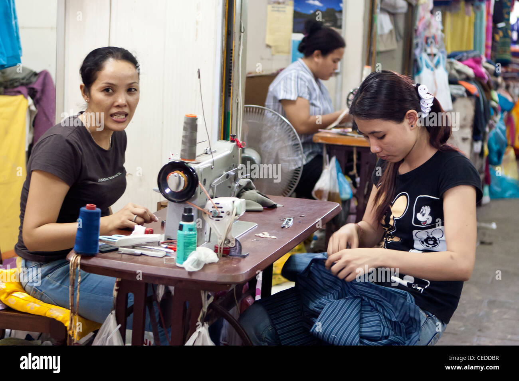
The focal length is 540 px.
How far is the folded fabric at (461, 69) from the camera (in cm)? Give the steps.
Edge pixels: (446, 69), (472, 69)
Real size ≈ 29.0 cm
Size in the image = 472 - 446 = 26 px
Depth = focal length · real size / size in the image = 540 · 29.0 / 26 = 602.3 cm
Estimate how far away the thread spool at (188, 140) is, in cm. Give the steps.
Edge pixels: (190, 113), (187, 161)
Real size ≈ 15.1 cm
Size in the image = √((190 - 187)² + (161 - 113)²) = 48 px
Depth = focal length · real size / size in the image = 540 · 15.1 / 48 = 169.9 cm
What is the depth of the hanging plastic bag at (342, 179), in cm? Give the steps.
Edge pixels: (337, 160), (344, 201)
Real size ≈ 31.1 cm
Size in the image = √((344 - 337)² + (201 - 160)²) = 42 px
Depth = focal length · real size / size in the image = 540 · 31.1 / 42 = 399.9 cm
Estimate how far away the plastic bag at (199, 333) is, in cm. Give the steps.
Edge pixels: (184, 344), (214, 344)
Real size ≈ 8.8 cm
Size in the image = 214 - 184 = 30 px
Depth = focal length · real size / size in the image = 540 · 8.8 / 30 = 158.4 cm
